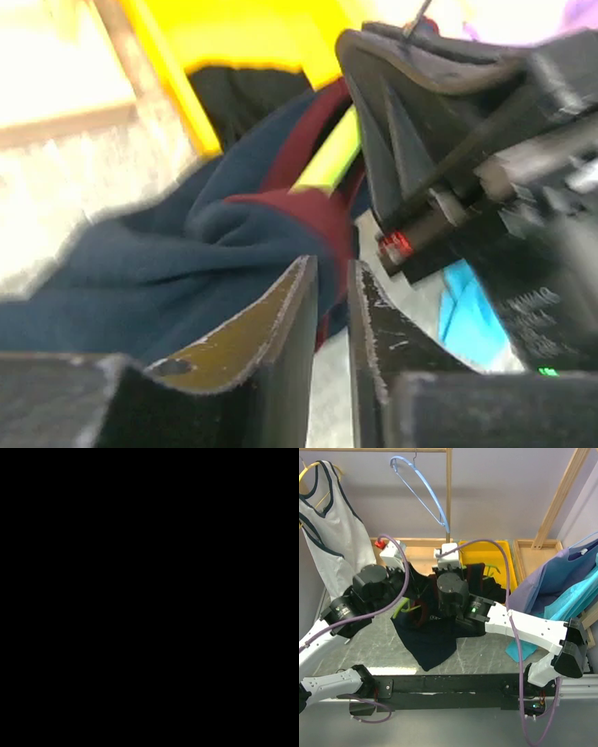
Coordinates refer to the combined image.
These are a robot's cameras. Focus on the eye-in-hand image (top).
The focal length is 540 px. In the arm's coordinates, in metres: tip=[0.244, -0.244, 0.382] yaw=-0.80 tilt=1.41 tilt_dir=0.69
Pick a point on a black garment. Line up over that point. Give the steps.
Black garment: pixel (240, 95)
Spot straight below the gripper: (138, 419)
Error right in the image ≈ 0.028 m
Error up in the image ≈ 0.299 m
Image right, in the arm's axes = (cos(yaw), sin(yaw)) = (cos(-0.80), sin(-0.80)) = (0.697, -0.717)
Image up, in the arm's axes = (-sin(yaw), cos(yaw)) = (0.717, 0.697)
Move = error right × image right + error up × image up = 0.028 × (0.697, -0.717) + 0.299 × (0.717, 0.697) = (0.234, 0.188) m
Target = tip + move = (0.244, -0.244) + (0.234, 0.188) = (0.478, -0.056) m
Length of the move = √(0.234² + 0.188²) = 0.300 m
Already lined up (within 0.02 m)? 0.300 ≥ 0.02, so no
